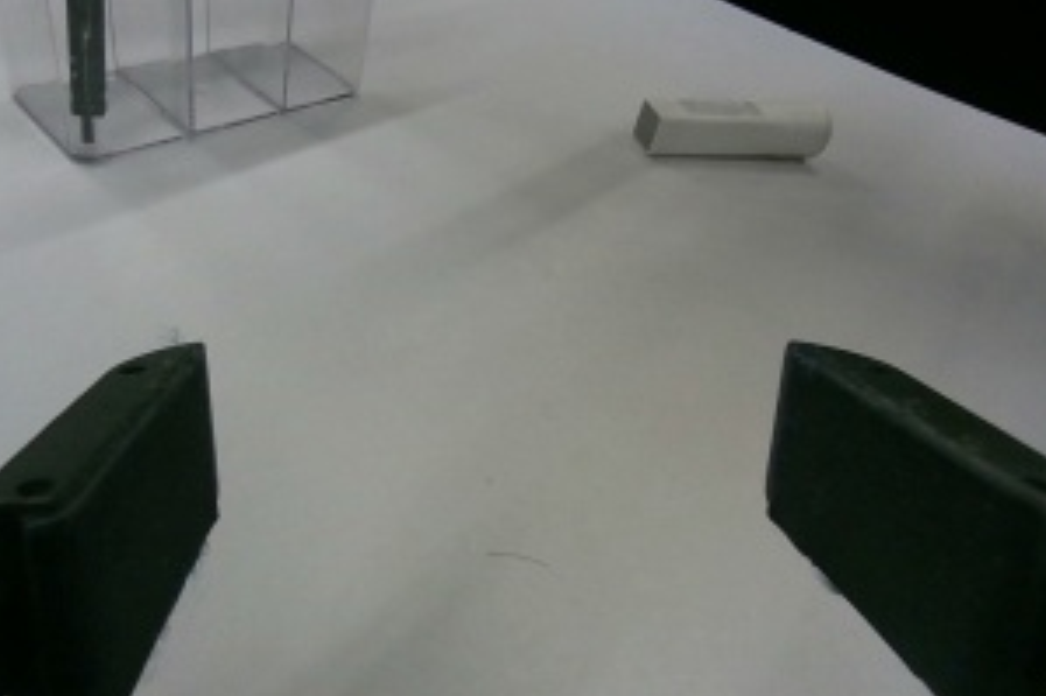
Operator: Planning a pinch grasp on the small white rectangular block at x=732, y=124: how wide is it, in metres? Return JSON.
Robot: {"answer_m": 0.026}
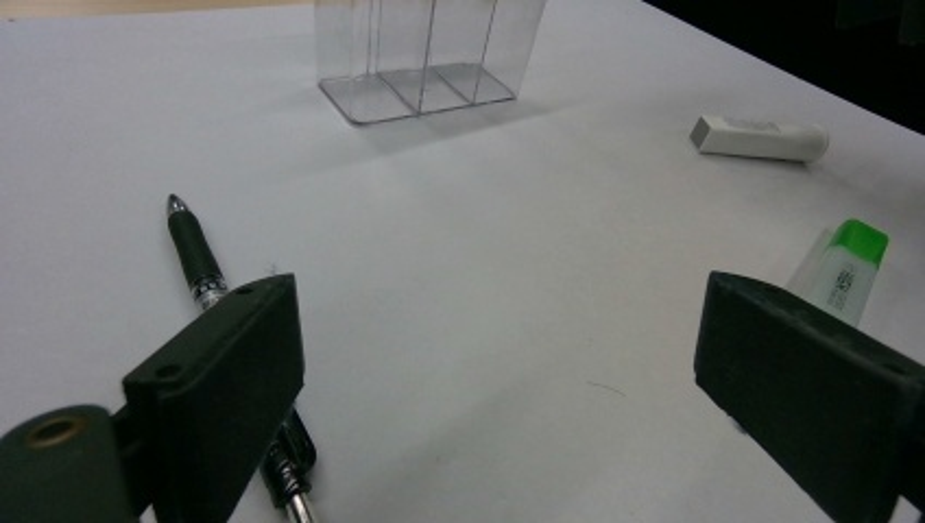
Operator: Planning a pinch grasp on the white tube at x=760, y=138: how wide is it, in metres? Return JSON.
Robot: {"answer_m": 0.023}
